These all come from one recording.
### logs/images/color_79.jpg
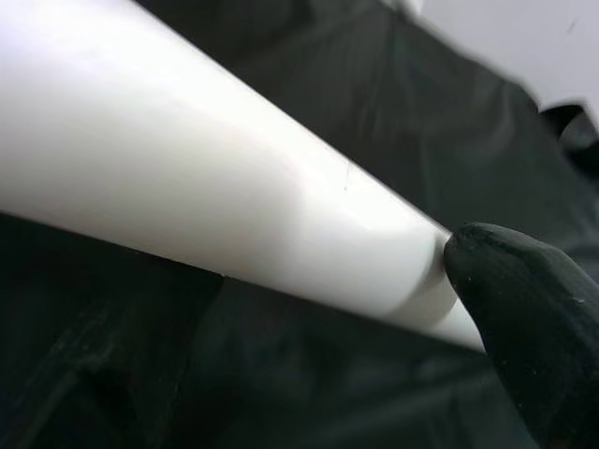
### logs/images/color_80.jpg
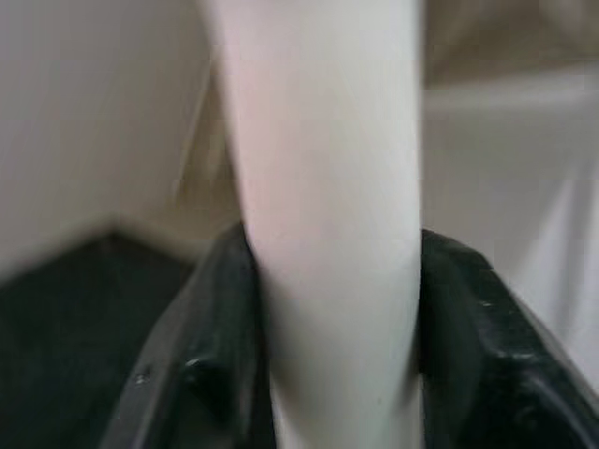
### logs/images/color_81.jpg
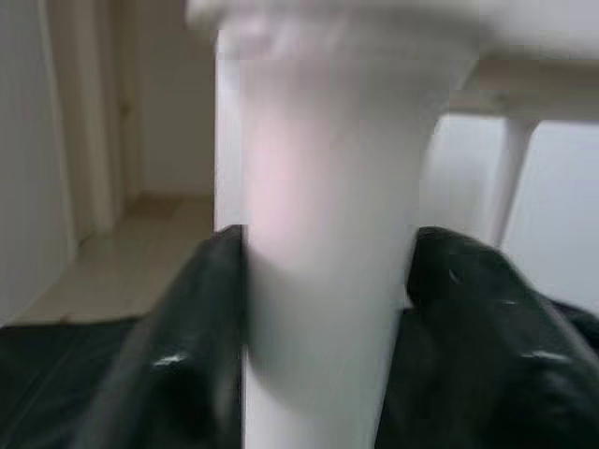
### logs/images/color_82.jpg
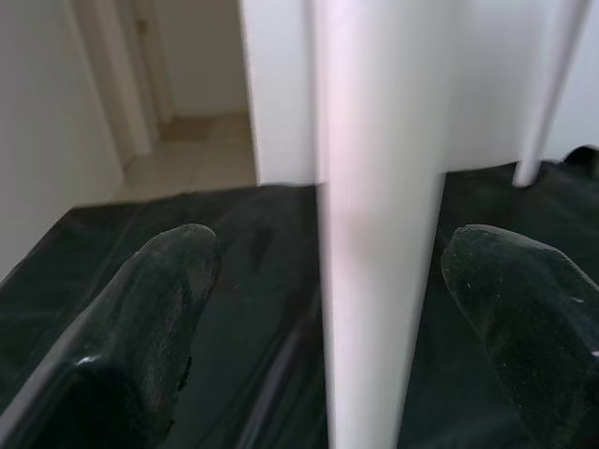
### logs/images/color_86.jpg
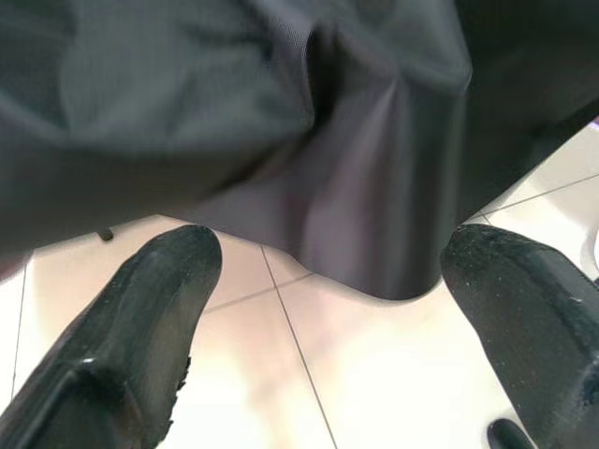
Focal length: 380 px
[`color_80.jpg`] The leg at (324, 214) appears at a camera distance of 0.07 meters.
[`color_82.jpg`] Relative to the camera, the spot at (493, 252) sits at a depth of 0.08 meters.
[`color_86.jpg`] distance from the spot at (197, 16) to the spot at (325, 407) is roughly 0.70 meters
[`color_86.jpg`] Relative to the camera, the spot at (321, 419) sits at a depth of 0.66 meters.
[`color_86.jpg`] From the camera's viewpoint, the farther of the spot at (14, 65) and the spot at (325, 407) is the spot at (325, 407).
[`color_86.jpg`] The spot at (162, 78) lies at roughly 0.11 meters from the camera.
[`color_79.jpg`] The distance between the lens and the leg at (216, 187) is 0.06 meters.
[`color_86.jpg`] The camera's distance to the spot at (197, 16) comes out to 0.12 meters.
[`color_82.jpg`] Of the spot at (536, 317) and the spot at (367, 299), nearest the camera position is the spot at (536, 317).
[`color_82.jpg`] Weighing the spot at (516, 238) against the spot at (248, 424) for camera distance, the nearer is the spot at (516, 238).
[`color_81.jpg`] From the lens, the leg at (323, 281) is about 0.07 meters away.
